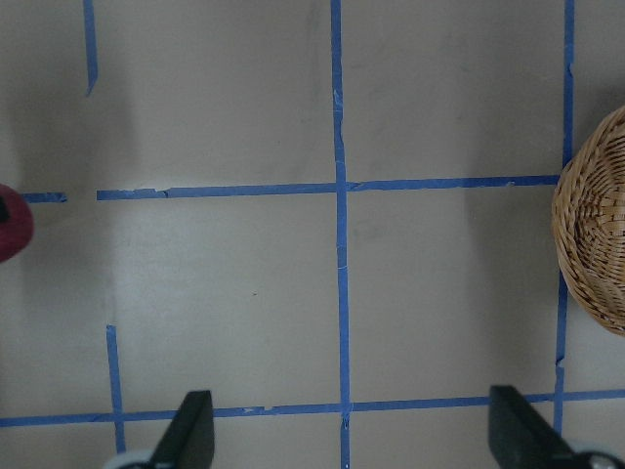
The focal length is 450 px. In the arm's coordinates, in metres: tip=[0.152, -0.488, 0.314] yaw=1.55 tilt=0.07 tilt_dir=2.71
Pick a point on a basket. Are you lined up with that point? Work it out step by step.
Basket: pixel (589, 197)
Where the gripper would land: (318, 276)
Error right in the image ≈ 0.274 m
Error up in the image ≈ 0.076 m
Image right, in the arm's axes = (cos(yaw), sin(yaw)) = (cos(1.55), sin(1.55)) = (0.021, 1.000)
Image up, in the arm's axes = (-sin(yaw), cos(yaw)) = (-1.000, 0.021)
Move = error right · image right + error up · image up = 0.274 · (0.021, 1.000) + 0.076 · (-1.000, 0.021) = (-0.070, 0.276) m
Target = tip + move = (0.152, -0.488) + (-0.070, 0.276) = (0.082, -0.212) m
Length of the move = √((-0.070)² + 0.276²) = 0.285 m
Lined up (within 0.02 m)? 0.285 ≥ 0.02, so no
